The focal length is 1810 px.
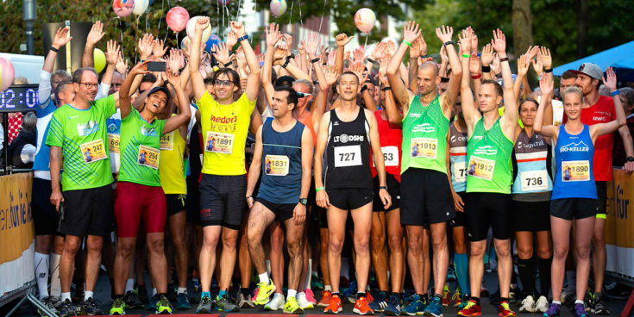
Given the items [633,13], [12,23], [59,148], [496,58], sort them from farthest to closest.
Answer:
[633,13] → [12,23] → [496,58] → [59,148]

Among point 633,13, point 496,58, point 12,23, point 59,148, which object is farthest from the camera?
point 633,13

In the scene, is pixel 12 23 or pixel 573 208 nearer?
pixel 573 208

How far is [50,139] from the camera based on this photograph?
16.8m

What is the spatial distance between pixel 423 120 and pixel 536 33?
48.6 m

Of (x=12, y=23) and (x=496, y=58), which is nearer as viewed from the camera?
(x=496, y=58)

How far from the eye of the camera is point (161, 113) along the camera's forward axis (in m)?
18.1

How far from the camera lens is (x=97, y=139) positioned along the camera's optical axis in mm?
17031

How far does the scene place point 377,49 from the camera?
2144 cm

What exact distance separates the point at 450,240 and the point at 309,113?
2175 mm

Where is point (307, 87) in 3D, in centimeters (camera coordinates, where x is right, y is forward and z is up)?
(-10, 1842, 72)

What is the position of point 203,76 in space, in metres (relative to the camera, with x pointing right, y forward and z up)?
(-1.26, 20.16, 0.92)

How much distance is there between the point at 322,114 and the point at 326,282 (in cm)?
171

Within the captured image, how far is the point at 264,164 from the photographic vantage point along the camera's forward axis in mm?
17547

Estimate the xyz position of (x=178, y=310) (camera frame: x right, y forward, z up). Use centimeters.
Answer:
(-136, 1773, -149)

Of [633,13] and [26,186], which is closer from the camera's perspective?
[26,186]

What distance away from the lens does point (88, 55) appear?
18.7 m

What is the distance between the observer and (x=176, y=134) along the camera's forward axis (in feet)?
60.1

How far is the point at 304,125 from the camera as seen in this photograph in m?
17.7

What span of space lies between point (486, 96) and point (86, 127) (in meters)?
3.77

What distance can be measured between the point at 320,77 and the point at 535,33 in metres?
48.2

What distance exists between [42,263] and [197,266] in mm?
2682

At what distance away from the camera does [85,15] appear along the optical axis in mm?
38562
